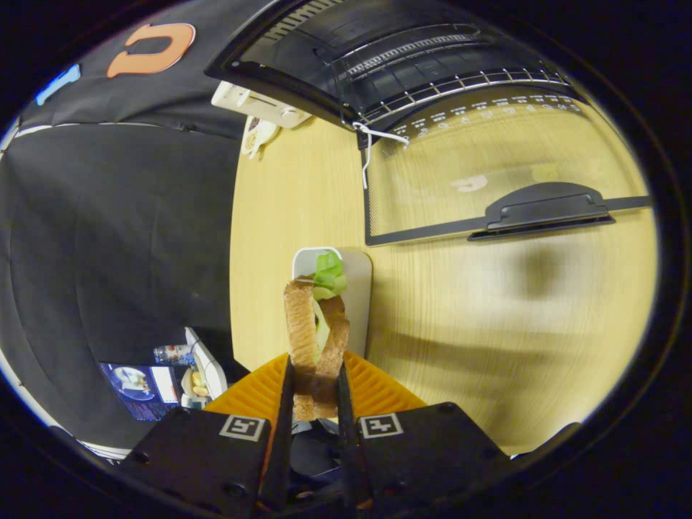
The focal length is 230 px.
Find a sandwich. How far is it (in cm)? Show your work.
Location: (326, 348)
Edge pixels: (289, 338), (348, 334)
Apparent size = sqrt((348 - 289)^2 + (338 - 334)^2) = 59 px
Physical size ≈ 3.3 cm
Distance from the camera = focal length * physical size / apparent size = 230 * 3.3 / 59 = 12.9 cm
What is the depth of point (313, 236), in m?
0.290
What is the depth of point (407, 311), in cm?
19.0
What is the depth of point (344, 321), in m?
0.130
